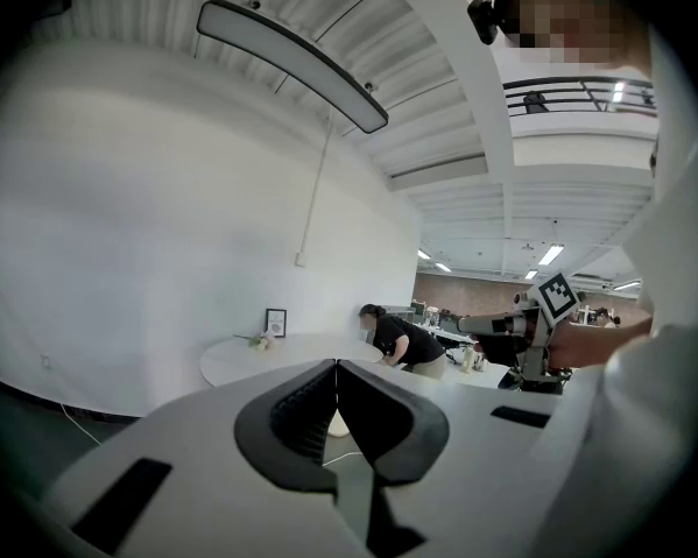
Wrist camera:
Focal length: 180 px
Distance between point (492, 272) and point (408, 260) please
(Unit: cm)
Answer: 471 cm
Which has more distance from the camera: point (408, 260) or point (492, 272)?
Answer: Point (492, 272)
Camera-to-point (304, 338) range (cm)?
Answer: 129 cm
